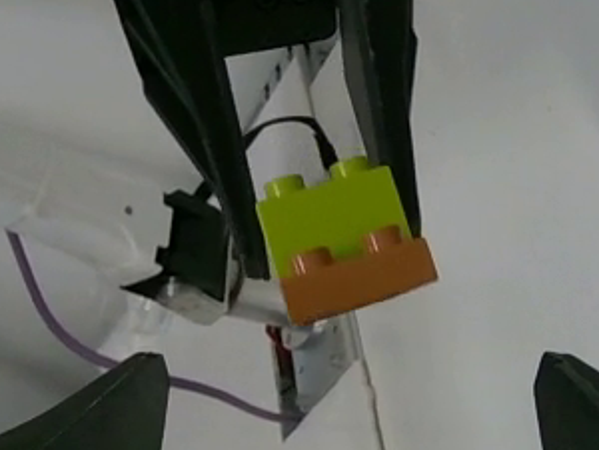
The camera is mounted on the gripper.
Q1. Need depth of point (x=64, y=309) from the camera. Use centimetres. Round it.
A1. About 125 centimetres.

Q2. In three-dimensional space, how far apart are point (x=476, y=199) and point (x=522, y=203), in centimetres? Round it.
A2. About 5 centimetres.

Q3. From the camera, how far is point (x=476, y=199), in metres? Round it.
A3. About 0.51 metres.

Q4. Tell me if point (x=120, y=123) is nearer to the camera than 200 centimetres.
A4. Yes.

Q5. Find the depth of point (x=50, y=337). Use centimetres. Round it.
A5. About 131 centimetres.

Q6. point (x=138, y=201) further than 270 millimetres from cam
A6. Yes.

